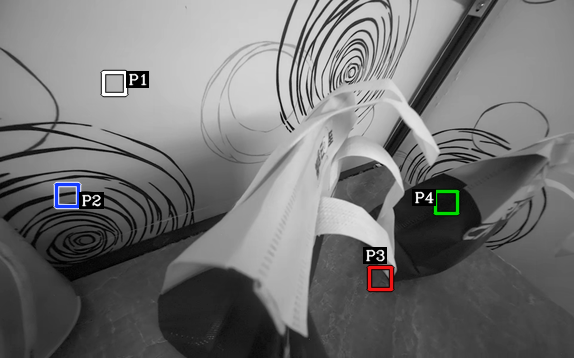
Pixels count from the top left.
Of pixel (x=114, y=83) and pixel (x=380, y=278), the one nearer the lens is pixel (x=114, y=83).
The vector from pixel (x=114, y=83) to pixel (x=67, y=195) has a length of one hundred forty-seven millimetres.
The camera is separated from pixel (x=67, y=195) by two hundred forty-two millimetres.
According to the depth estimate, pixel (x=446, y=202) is two hundred eighty-three millimetres from the camera.
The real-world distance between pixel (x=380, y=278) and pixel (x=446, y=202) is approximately one hundred sixty-seven millimetres.
